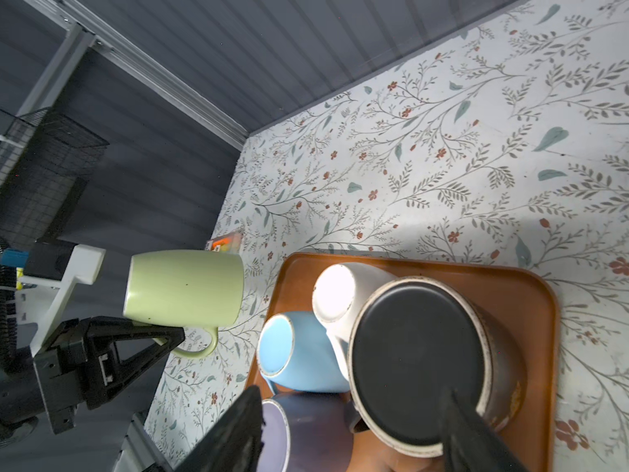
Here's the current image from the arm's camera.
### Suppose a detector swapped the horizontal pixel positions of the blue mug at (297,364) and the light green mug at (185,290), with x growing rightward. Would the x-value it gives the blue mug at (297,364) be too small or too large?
too small

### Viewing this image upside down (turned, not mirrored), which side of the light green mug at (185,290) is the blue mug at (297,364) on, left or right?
left

